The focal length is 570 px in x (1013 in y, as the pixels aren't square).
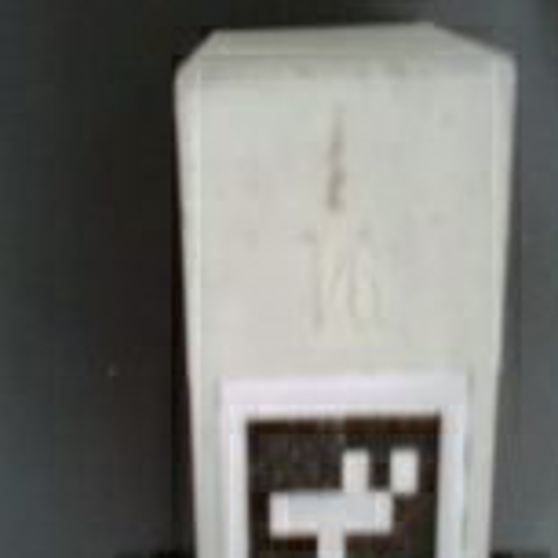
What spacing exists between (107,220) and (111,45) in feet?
0.046

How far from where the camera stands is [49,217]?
0.276ft

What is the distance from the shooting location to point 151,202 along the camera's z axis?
0.277 feet

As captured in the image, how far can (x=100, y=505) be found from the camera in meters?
0.092

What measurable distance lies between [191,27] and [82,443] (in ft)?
0.130

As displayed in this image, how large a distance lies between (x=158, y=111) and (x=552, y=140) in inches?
2.27

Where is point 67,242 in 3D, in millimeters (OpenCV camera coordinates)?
(-31, -3, 85)

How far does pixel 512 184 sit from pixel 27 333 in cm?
7.3

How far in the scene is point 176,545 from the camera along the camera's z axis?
3.68 inches

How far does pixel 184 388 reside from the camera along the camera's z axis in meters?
0.089

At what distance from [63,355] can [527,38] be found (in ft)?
0.239

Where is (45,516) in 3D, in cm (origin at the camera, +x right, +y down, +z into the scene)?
(-3.7, 2.1, 9.2)

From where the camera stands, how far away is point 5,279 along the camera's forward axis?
0.086m

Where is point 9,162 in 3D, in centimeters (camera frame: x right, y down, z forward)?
(-3.8, -0.9, 8.3)

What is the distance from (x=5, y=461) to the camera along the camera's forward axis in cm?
9.0

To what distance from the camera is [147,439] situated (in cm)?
9.0

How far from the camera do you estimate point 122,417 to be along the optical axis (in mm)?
90

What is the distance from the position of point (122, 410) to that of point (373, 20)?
5.0 centimetres
